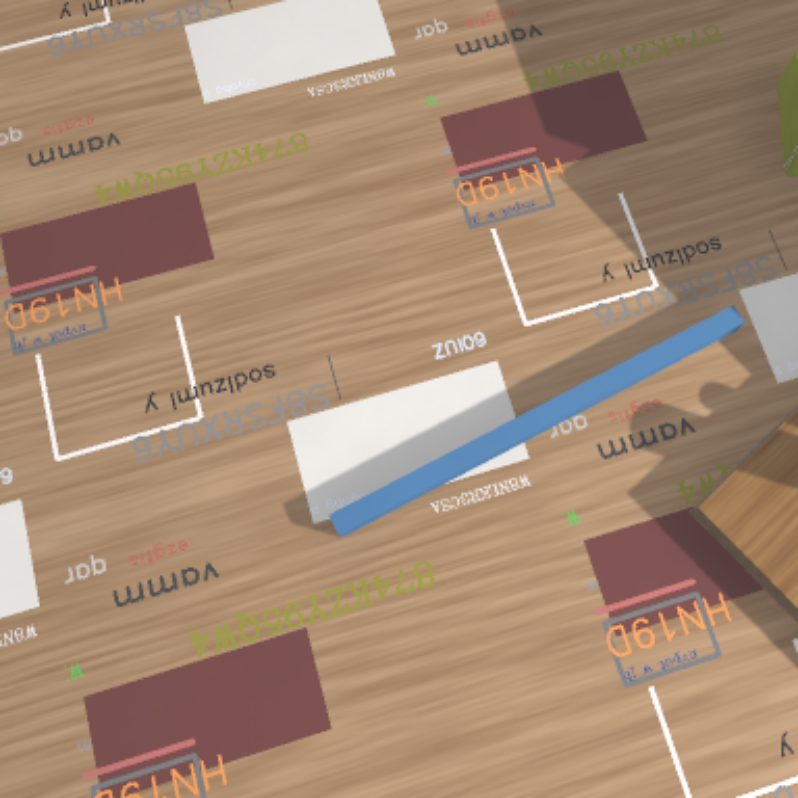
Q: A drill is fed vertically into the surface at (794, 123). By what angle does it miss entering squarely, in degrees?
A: 89 deg.
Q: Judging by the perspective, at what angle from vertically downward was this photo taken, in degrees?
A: 16 deg.
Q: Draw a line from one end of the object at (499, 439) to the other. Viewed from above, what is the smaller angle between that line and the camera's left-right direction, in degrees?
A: 27 deg.
